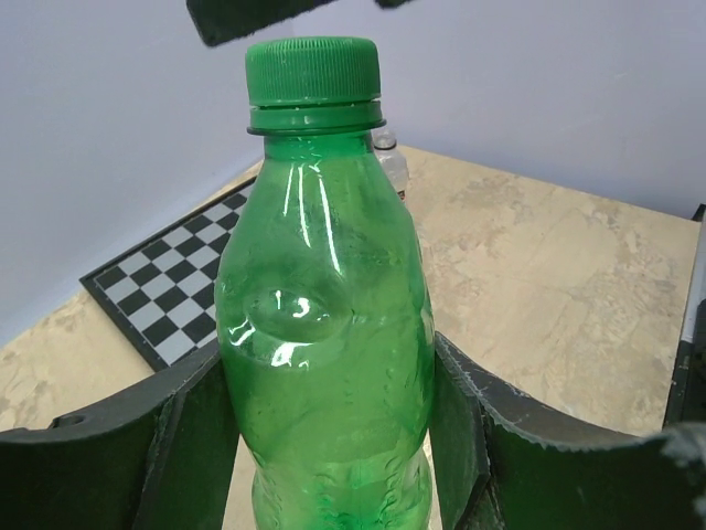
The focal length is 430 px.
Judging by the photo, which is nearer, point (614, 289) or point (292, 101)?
point (292, 101)

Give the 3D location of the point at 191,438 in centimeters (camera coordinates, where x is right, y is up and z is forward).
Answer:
(-3.7, -3.7, 9.3)

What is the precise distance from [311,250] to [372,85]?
3.9 centimetres

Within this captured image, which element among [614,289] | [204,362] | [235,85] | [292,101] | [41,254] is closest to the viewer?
[292,101]

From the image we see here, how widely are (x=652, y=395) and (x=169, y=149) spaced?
730 mm

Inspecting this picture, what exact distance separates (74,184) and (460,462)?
2.179 ft

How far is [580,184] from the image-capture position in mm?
689

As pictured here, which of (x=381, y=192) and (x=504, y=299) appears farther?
(x=504, y=299)

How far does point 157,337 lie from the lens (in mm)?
508

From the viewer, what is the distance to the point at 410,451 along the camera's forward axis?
4.38 inches

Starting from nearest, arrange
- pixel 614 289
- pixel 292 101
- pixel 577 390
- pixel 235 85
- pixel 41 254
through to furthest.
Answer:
pixel 292 101 → pixel 577 390 → pixel 614 289 → pixel 41 254 → pixel 235 85

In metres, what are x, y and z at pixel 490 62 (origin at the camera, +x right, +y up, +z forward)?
(0.199, 0.315, 0.652)

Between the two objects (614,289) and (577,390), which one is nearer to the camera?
(577,390)

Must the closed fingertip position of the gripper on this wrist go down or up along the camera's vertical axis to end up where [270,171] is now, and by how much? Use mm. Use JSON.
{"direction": "up", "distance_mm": 46}

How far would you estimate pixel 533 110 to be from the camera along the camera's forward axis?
2.167 feet

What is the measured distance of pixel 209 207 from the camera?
687 mm

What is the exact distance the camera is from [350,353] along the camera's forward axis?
0.311ft

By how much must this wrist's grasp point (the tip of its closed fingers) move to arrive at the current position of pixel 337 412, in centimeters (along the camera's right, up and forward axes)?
(0.3, -0.9, -5.0)

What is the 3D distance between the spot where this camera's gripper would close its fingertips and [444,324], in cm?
38.3

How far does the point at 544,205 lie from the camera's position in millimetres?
653

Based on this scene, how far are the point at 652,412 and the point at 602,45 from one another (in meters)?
0.456

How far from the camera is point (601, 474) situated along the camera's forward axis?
4.5cm

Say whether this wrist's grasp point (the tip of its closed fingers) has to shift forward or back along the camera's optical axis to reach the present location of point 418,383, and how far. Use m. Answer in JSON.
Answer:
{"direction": "back", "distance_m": 0.039}

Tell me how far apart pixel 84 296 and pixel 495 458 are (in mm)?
667

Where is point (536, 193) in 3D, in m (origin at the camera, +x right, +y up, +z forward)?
(0.278, 0.118, 0.675)

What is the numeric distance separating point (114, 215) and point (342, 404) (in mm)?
671

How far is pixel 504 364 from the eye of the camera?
1.536 ft
